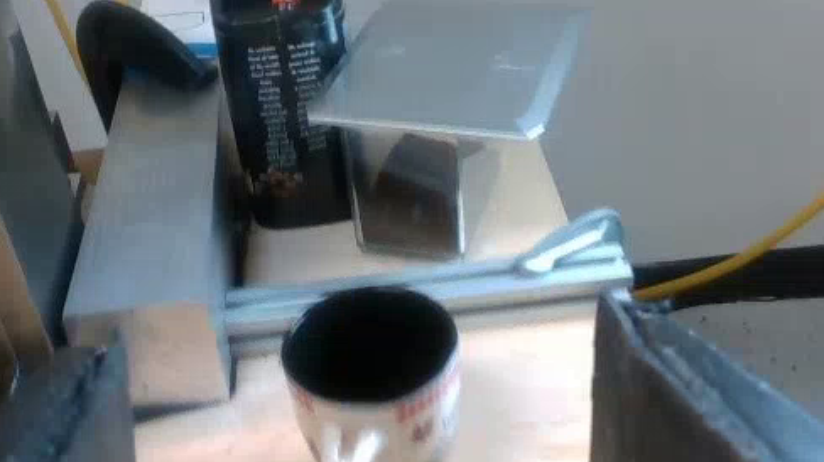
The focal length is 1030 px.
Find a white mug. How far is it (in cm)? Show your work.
Position in the image: (370, 417)
Opposite edges: (303, 435), (459, 392)
Span in pixels = √((459 - 303)² + (435 - 392)²) = 162 px
True span ≈ 7.4 cm
Distance = focal length × true span / span in pixels = 1030 × 7.4 / 162 = 47.0 cm
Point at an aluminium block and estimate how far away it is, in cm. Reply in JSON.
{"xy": [147, 240], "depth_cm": 59.1}
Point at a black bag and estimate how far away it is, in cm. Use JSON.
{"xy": [282, 88], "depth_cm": 65.0}
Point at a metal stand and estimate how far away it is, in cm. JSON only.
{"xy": [451, 71], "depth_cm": 61.3}
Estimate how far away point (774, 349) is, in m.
1.628
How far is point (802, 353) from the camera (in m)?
1.614
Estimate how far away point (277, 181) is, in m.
0.692
